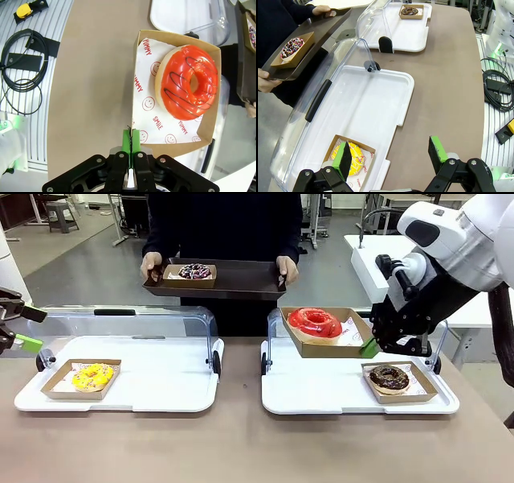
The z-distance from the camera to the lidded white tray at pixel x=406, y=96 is 43cm.
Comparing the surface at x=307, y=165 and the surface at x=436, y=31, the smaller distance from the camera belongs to the surface at x=307, y=165.
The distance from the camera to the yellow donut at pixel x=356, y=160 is 34cm.
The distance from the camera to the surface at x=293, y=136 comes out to 43cm.
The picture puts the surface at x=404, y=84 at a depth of 47cm.
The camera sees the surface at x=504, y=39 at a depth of 55cm.
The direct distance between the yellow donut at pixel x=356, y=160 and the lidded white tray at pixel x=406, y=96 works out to 23cm.
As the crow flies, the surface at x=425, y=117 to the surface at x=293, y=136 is 45cm.
